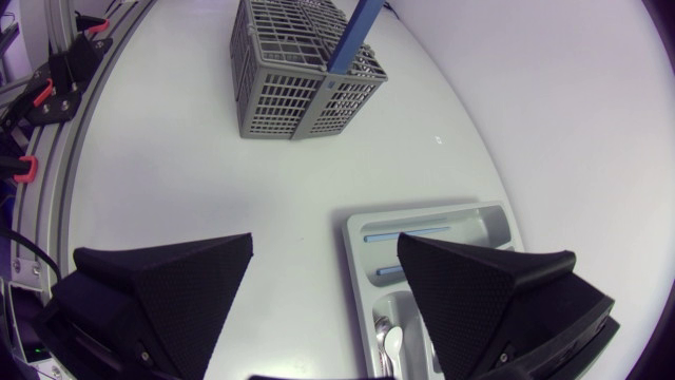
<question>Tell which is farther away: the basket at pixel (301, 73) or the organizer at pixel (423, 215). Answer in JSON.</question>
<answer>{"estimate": "organizer"}</answer>
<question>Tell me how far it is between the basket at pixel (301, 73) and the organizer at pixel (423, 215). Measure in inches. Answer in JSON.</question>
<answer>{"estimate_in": 8.7}</answer>
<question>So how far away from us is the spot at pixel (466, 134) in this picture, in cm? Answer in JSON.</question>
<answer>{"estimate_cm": 56.4}</answer>
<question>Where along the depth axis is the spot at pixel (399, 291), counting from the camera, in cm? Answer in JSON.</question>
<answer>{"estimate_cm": 23.4}</answer>
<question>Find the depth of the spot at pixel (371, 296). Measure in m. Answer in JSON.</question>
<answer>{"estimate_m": 0.217}</answer>
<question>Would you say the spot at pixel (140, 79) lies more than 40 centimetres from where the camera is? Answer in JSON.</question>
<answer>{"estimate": false}</answer>
